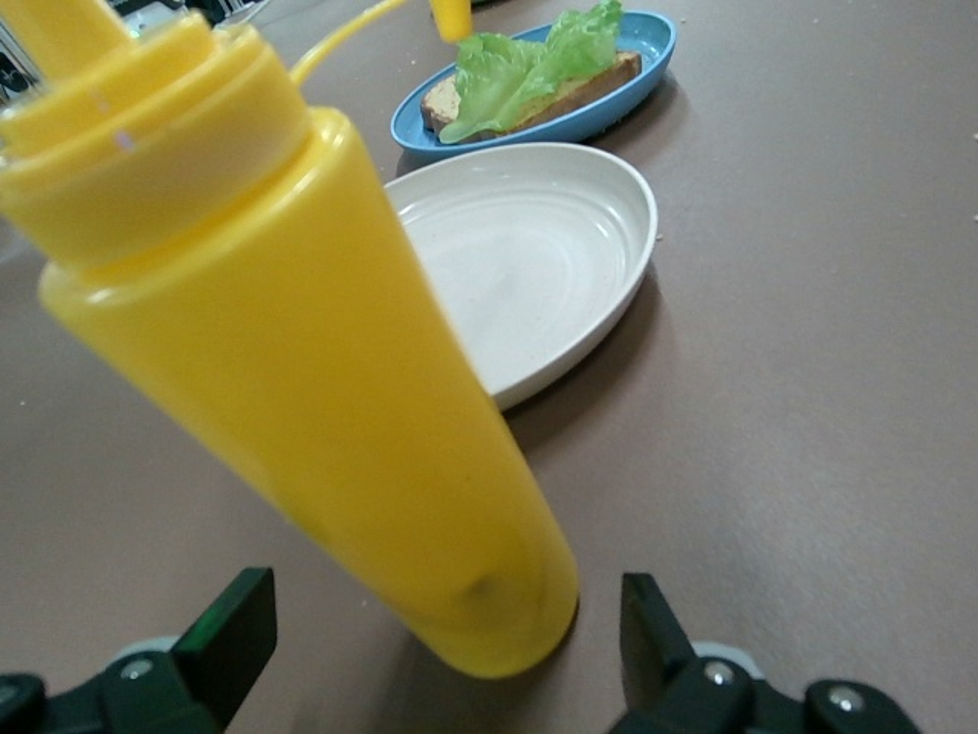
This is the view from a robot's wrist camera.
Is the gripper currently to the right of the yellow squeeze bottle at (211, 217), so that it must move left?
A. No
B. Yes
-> B.
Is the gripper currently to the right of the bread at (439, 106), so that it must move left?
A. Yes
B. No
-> A.
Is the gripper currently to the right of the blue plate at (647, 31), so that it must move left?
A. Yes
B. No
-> B.
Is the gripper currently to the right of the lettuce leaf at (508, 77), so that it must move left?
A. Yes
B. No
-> B.
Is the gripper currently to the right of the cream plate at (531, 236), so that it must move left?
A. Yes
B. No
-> B.
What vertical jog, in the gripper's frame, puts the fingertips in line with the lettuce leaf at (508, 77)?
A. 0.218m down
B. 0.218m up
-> B.
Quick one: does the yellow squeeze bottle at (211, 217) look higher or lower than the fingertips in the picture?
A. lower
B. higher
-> B.
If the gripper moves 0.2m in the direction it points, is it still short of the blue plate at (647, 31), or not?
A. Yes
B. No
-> A.
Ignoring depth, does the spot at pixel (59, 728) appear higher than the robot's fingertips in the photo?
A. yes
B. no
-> B.
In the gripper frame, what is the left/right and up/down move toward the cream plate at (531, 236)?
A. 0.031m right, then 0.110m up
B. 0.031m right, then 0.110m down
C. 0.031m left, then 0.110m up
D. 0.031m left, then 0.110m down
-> A.
